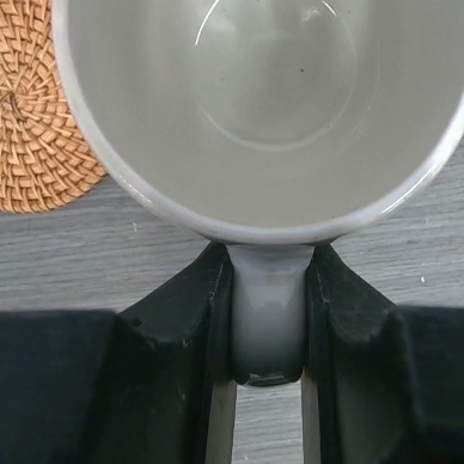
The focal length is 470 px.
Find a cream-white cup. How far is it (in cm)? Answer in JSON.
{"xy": [275, 53], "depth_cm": 16.9}
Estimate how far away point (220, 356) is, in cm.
8.3
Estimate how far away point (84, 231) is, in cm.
20.6
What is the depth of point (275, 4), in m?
0.16
